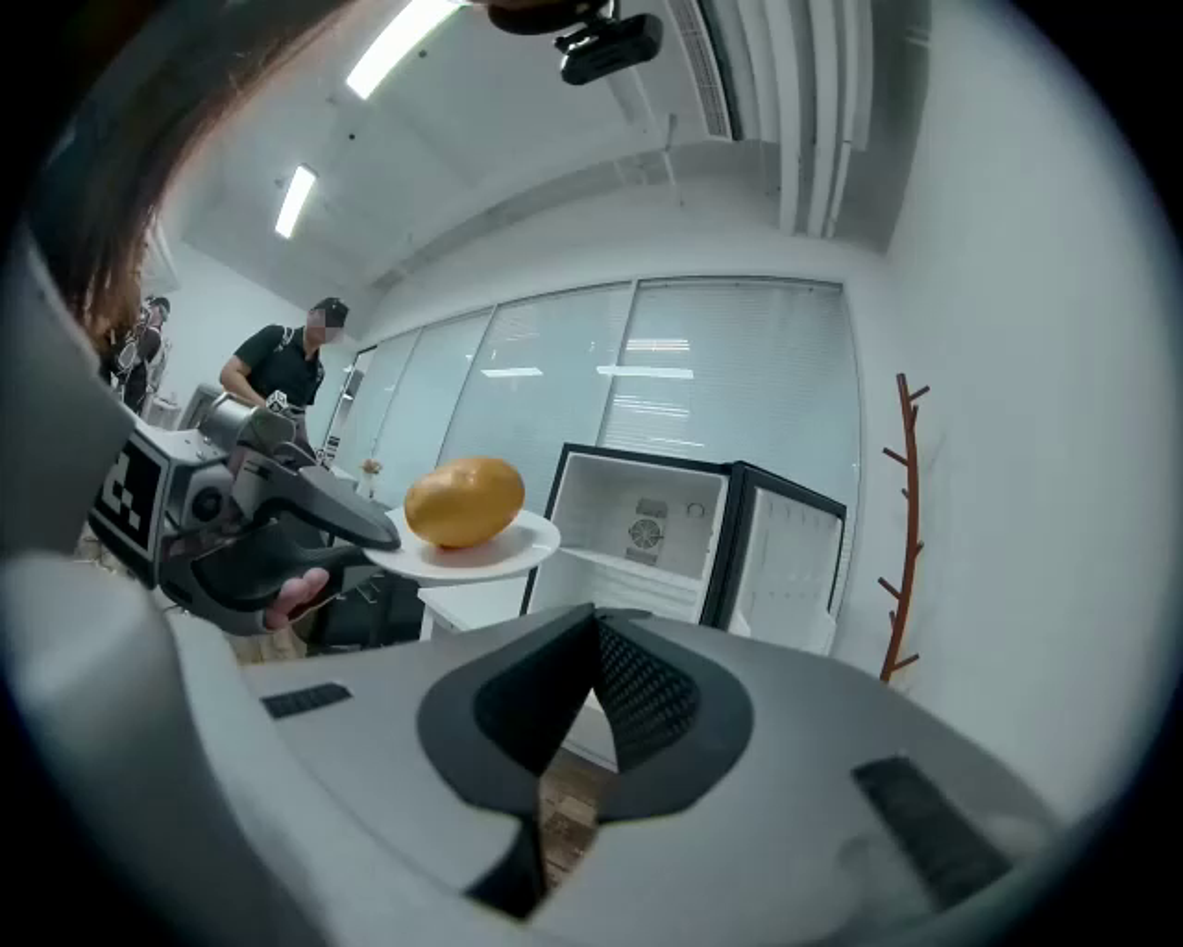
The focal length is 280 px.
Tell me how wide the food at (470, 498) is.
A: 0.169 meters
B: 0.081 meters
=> B
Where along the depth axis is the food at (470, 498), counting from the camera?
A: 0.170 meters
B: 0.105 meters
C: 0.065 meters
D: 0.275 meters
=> A
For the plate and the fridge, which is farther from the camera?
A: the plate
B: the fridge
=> B
